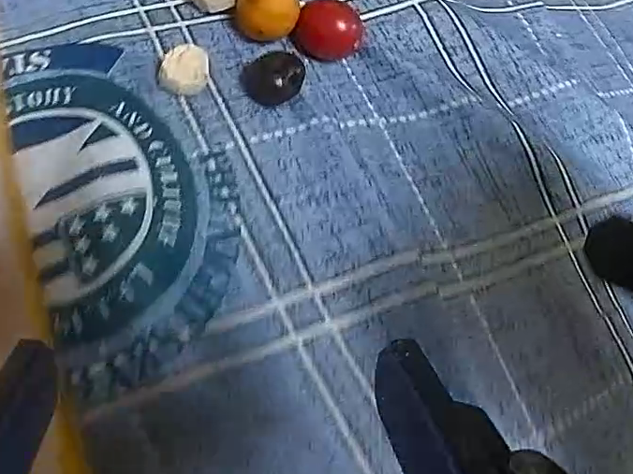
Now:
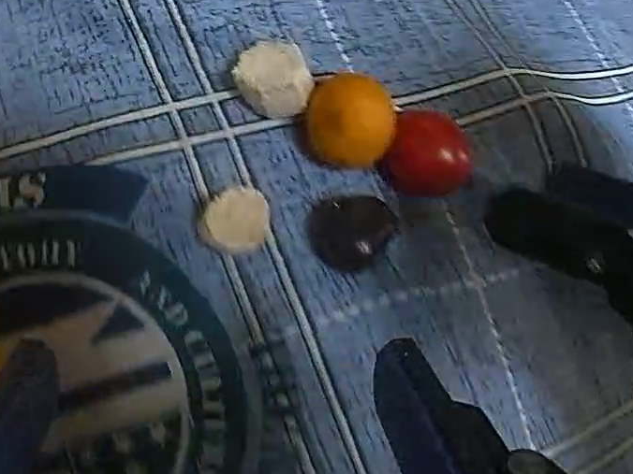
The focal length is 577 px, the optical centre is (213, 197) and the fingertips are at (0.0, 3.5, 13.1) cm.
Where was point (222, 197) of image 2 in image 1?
[174, 51]
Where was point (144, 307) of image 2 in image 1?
[119, 123]
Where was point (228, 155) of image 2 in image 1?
[181, 36]
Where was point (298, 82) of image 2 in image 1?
out of view
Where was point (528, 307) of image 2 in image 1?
[428, 141]
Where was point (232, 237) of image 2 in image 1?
[182, 76]
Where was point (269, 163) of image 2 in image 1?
[211, 41]
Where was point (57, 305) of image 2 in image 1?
[56, 128]
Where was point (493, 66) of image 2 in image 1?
out of view
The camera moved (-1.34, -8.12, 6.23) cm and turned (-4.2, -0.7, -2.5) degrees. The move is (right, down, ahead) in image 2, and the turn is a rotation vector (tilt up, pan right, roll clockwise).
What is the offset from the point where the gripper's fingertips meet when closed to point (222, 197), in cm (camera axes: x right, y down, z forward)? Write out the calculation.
Same point in image 1: (174, 51)
Lens distortion: small
With the camera's turn undone = (174, 51) rotated by (4.2, 0.7, 2.5) degrees = (188, 4)
Parallax in y = 4 - 197 = -193 px
Pixels from centre = 4 - 197 = -193 px
Depth = (focal length · move down - pixels from centre · move ahead) / parallax = (577 · (-8.12) - (-193) · 6.23) / (-193) = (-4685.24 - (-1202.39)) / (-193) = -3482.85 / (-193) = 18.0 cm
Right of the camera = (x - centre x) · depth / focal length = (222 - 213) · 18.0 / 577 = 0.3 cm
Down from the camera = (y - centre y) · depth / focal length = (197 - 197) · 18.0 / 577 = 0.0 cm
From the fingertips = (right, down, depth) - fingertips = (0.3, 0.0, 18.0) - (0.0, 3.5, 13.1) = (0.3, -3.5, 4.9) cm
Between the fingers? no
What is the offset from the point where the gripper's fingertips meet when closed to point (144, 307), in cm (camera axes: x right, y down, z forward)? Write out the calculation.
Same point in image 1: (119, 123)
Lens distortion: small
With the camera's turn undone = (119, 123) rotated by (4.2, 0.7, 2.5) degrees = (129, 76)
Parallax in y = 76 - 307 = -231 px
Pixels from centre = 76 - 197 = -121 px
Depth = (focal length · move down - pixels from centre · move ahead) / parallax = (577 · (-8.12) - (-121) · 6.23) / (-231) = (-4685.24 - (-753.83)) / (-231) = -3931.41 / (-231) = 17.0 cm
Right of the camera = (x - centre x) · depth / focal length = (144 - 213) · 17.0 / 577 = -2.0 cm
Down from the camera = (y - centre y) · depth / focal length = (307 - 197) · 17.0 / 577 = 3.2 cm
From the fingertips = (right, down, depth) - fingertips = (-2.0, 3.2, 17.0) - (0.0, 3.5, 13.1) = (-2.0, -0.3, 3.9) cm
Between the fingers? no
